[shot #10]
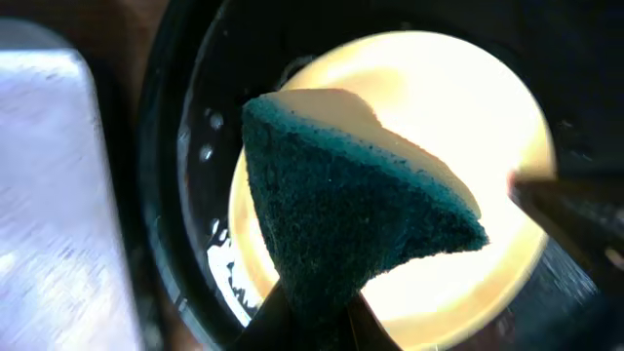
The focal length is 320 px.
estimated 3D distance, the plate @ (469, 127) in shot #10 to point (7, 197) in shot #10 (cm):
24.3
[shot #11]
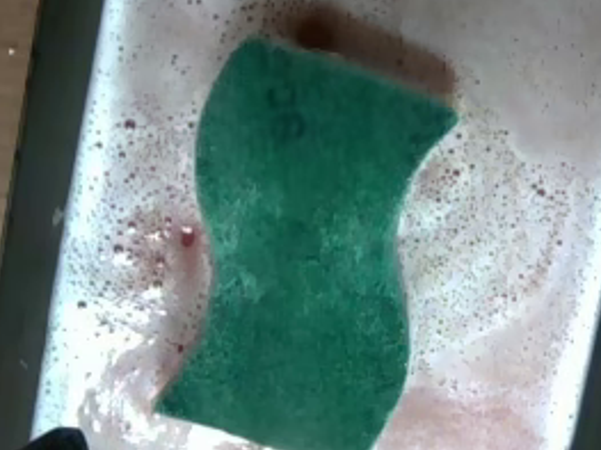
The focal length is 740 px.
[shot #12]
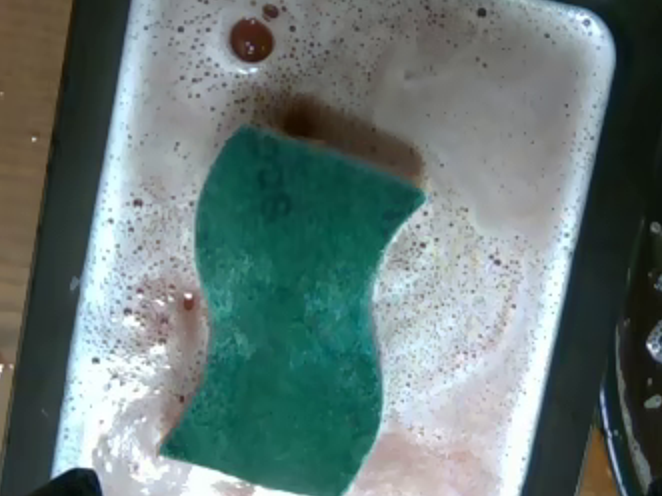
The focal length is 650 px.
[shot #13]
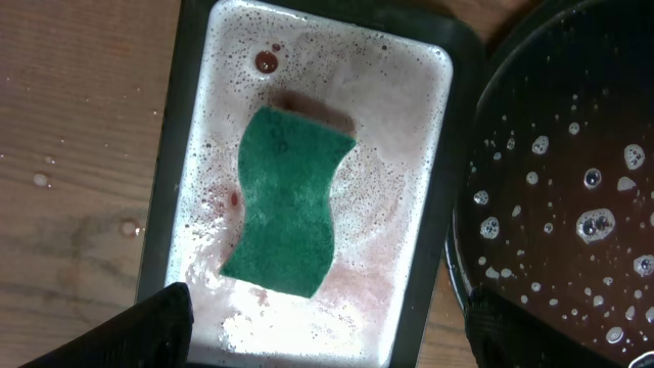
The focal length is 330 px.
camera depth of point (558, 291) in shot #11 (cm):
23.9
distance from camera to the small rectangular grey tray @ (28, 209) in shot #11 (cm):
23.9
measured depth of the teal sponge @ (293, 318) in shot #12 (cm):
21.6
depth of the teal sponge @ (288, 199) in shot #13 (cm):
21.5
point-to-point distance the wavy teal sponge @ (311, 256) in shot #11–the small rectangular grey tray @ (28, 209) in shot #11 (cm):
9.0
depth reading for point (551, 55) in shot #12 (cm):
23.4
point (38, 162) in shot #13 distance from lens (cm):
22.2
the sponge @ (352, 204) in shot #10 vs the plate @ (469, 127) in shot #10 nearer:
sponge
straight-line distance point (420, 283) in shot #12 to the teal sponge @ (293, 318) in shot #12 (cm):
5.2
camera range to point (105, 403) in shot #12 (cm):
23.7
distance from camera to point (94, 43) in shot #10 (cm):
14.4
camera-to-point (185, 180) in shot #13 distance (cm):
22.7
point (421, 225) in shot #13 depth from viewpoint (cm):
25.0
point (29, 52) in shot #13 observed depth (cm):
21.4
